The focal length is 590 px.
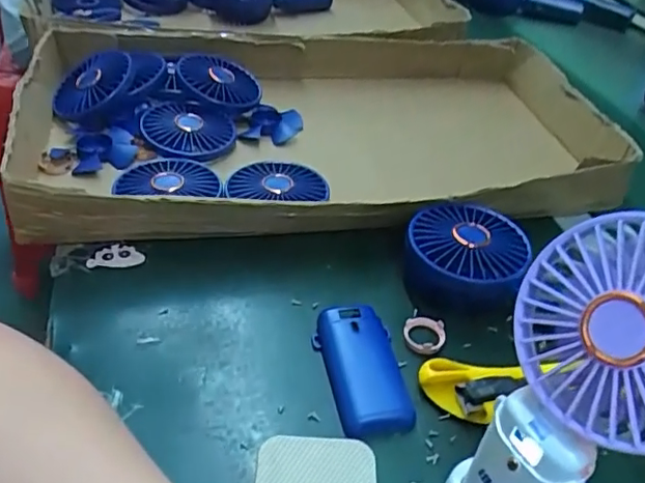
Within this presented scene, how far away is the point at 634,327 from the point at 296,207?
26.3 cm

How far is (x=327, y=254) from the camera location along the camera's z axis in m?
0.466

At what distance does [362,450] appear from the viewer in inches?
13.13

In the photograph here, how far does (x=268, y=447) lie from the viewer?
33.3cm

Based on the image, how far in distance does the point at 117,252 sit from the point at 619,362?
34.6 centimetres

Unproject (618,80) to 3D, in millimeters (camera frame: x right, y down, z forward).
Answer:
(532, -290, 1064)

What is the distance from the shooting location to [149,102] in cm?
56.7

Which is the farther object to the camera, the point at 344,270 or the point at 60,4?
the point at 60,4

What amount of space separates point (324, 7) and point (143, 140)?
43.1cm

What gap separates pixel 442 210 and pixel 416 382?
0.459 ft

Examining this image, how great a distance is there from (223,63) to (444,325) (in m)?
0.366

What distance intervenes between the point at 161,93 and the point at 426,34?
0.323m

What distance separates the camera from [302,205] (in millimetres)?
435

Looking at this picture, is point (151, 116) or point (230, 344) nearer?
point (230, 344)

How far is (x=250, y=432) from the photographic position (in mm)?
340

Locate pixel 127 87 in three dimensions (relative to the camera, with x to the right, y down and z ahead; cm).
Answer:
(-18.2, -14.3, 55.0)

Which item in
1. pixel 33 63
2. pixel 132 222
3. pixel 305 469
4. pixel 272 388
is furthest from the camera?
pixel 33 63

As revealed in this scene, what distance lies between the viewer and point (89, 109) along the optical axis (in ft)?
1.744

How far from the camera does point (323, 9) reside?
2.784 ft

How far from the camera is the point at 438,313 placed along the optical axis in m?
0.414

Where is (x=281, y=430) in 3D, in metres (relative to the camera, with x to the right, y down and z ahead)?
(-0.024, 0.110, 0.343)

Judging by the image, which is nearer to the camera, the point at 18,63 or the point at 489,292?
the point at 489,292

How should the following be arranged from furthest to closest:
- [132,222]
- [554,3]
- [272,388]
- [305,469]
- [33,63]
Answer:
[554,3], [33,63], [132,222], [272,388], [305,469]
